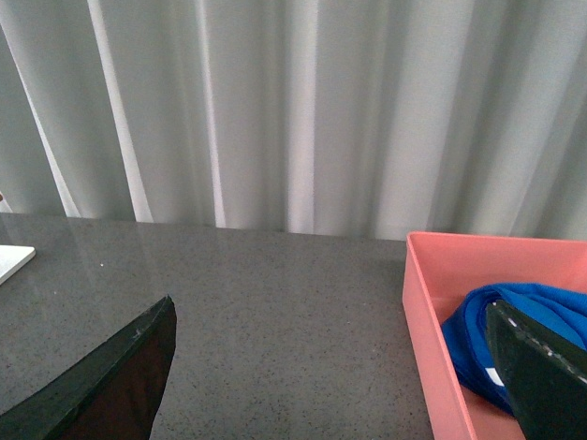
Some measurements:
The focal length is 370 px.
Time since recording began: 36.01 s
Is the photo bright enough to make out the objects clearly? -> Yes, it's evenly lit.
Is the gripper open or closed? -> It is open.
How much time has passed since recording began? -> 36.01 s have passed since recording began.
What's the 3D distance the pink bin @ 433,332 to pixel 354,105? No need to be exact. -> 38cm
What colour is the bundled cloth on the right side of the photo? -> The cloth is blue.
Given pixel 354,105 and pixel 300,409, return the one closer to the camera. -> pixel 300,409
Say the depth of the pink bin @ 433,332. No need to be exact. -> 35cm
